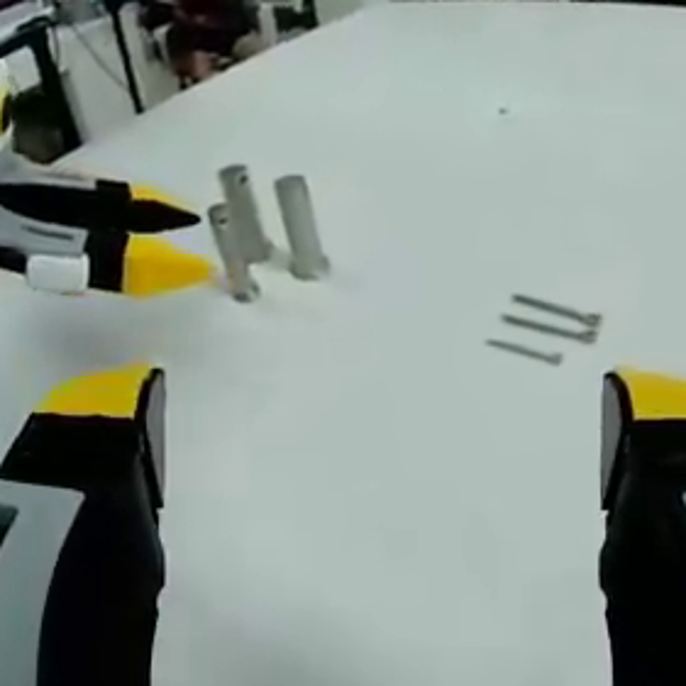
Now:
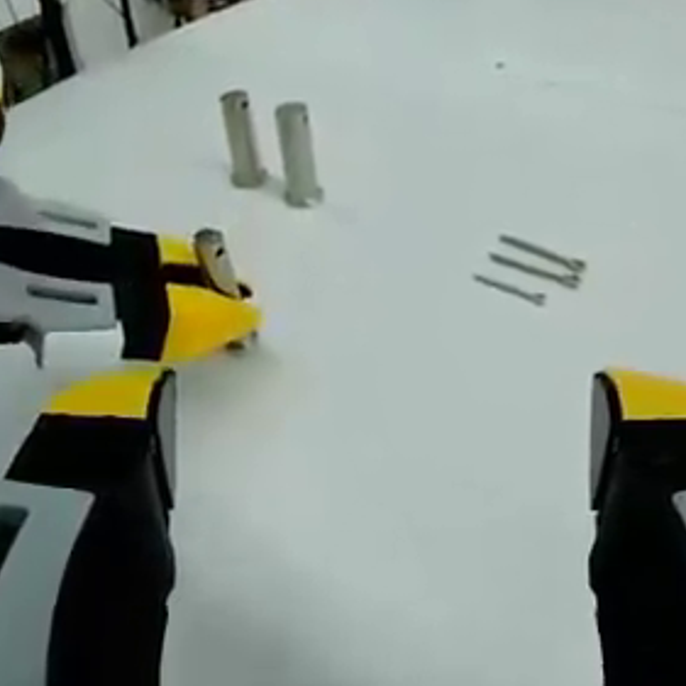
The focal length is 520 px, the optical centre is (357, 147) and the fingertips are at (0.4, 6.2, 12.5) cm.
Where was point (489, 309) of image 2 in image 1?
[503, 373]
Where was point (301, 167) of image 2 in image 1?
[305, 239]
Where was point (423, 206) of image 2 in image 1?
[431, 268]
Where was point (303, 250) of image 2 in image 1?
[311, 323]
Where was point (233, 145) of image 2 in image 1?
[235, 220]
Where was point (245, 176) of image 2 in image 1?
[250, 252]
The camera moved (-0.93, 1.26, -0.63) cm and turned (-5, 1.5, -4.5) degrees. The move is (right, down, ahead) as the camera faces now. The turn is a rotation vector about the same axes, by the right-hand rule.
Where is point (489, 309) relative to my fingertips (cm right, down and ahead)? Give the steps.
In image 1: (503, 373)
Lens distortion: too large to triangulate
Estimated depth ≈ 24.0 cm
Right of the camera ≈ 6.5 cm
Down from the camera ≈ 7.9 cm
Offset = (right, down, depth) − fingertips = (6.5, 7.9, 24.0) − (0.4, 6.2, 12.5) = (6.1, 1.7, 11.5) cm
Would closing now pinch that exact spot? no
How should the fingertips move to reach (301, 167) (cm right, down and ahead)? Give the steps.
In image 1: (305, 239)
Lens distortion: too large to triangulate
Estimated depth ≈ 31.4 cm
Right of the camera = (x − centre x) × depth ÷ focal length = (301 − 357) × 31.4 ÷ 520 = -3.4 cm
Down from the camera = (y − centre y) × depth ÷ focal length = (167 − 147) × 31.4 ÷ 520 = 1.2 cm
Offset = (right, down, depth) − fingertips = (-3.4, 1.2, 31.4) − (0.4, 6.2, 12.5) = (-3.8, -5.0, 18.9) cm
Would closing now pinch that exact spot? no
